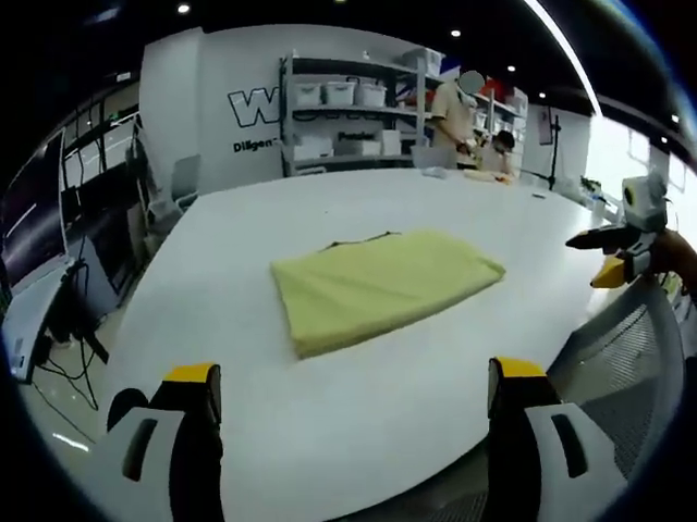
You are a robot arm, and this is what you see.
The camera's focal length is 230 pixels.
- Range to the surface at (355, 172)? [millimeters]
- It's roughly 1151 mm from the lens.
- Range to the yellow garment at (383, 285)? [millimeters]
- It's roughly 334 mm from the lens.
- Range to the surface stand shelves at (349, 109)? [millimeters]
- It's roughly 1934 mm from the lens.
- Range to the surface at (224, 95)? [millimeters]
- It's roughly 1748 mm from the lens.
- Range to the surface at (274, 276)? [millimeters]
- It's roughly 363 mm from the lens.
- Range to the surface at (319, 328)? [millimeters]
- It's roughly 249 mm from the lens.
